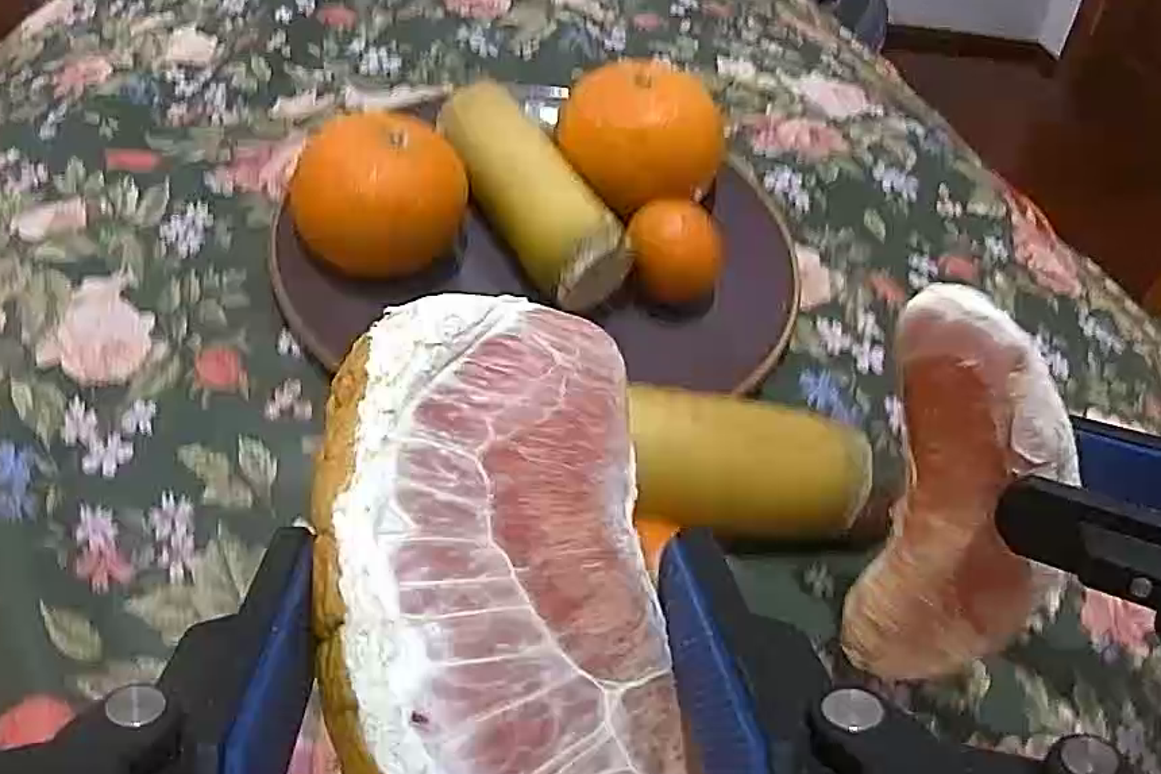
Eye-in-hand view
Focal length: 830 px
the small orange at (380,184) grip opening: 2.5 in
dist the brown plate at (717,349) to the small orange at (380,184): 5.0 in
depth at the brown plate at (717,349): 11.1 in
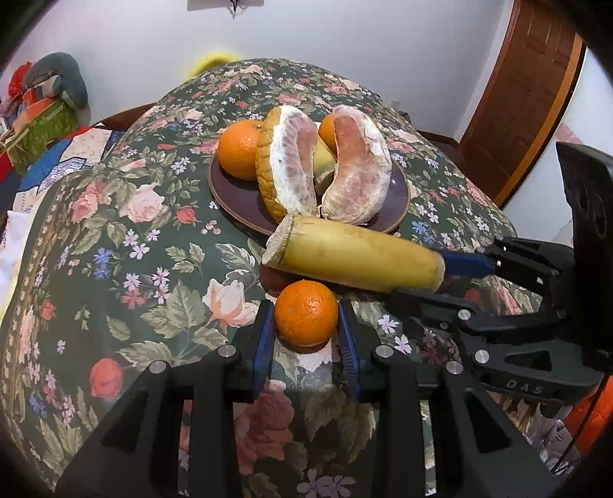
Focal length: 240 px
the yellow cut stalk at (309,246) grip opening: 1.4 in
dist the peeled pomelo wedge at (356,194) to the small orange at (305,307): 4.1 in
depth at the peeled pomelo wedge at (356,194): 6.9 in
